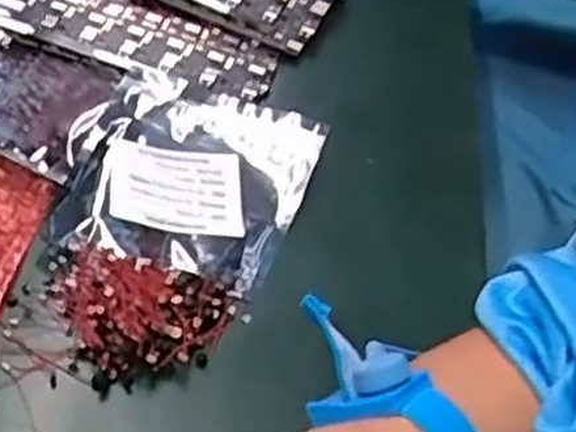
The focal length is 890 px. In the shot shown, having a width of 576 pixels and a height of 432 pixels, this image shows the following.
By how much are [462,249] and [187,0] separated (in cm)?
20.9

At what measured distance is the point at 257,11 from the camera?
19.89 inches

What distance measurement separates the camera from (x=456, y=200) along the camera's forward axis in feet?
1.416

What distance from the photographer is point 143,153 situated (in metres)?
0.401

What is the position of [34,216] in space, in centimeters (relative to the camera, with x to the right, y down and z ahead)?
(-11.1, 0.0, 38.1)

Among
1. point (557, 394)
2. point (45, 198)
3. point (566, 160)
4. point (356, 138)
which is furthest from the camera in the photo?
point (566, 160)

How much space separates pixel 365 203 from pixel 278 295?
0.073m

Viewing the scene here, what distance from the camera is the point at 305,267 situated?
393 millimetres

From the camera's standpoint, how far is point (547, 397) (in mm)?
273

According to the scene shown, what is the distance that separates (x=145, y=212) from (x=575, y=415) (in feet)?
0.629

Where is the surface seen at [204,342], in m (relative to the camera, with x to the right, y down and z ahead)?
(-0.032, 0.049, 0.344)

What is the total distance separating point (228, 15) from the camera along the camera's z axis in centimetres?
50.1

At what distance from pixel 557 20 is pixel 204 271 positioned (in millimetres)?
530

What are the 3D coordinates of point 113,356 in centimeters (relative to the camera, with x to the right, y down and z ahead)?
(-6.6, 5.3, 32.8)

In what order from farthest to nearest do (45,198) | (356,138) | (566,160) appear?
1. (566,160)
2. (356,138)
3. (45,198)

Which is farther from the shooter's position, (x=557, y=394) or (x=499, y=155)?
(x=499, y=155)

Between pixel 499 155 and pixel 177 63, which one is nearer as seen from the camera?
pixel 177 63

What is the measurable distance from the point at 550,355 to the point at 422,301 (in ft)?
0.401

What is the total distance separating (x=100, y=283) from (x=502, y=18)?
22.55 inches

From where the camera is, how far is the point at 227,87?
459 millimetres

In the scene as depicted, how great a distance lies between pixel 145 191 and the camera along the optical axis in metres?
0.387

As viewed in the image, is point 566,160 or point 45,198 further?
point 566,160

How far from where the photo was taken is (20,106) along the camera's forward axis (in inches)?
16.35
